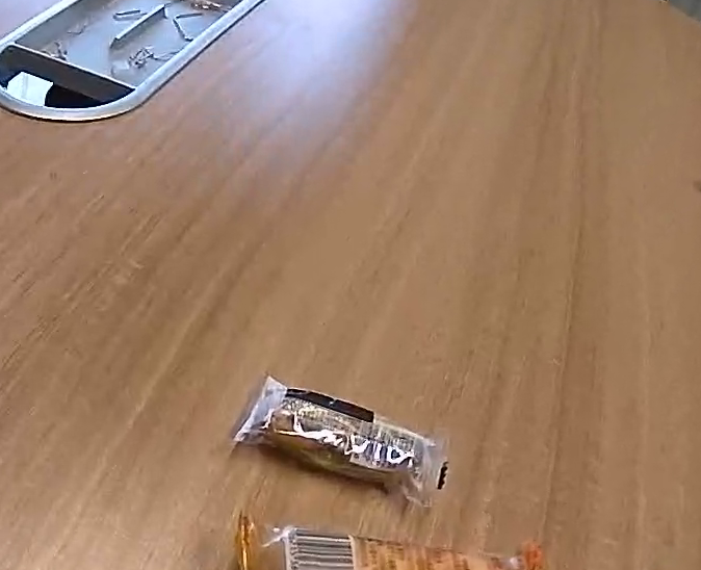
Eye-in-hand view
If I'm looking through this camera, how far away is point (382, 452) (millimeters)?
The camera is separated from point (382, 452) by 248 mm.
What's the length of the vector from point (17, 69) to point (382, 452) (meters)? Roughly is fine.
As the crow flies, point (17, 69) to point (382, 452) is 0.27 m.
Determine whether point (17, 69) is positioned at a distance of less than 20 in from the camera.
Yes.
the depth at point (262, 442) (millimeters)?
Measured from the camera, point (262, 442) is 251 mm away.
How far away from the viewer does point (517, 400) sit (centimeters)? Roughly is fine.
The depth of point (517, 400) is 31 cm.
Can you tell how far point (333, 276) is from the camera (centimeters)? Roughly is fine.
The estimated depth of point (333, 276) from the camera is 33 cm.
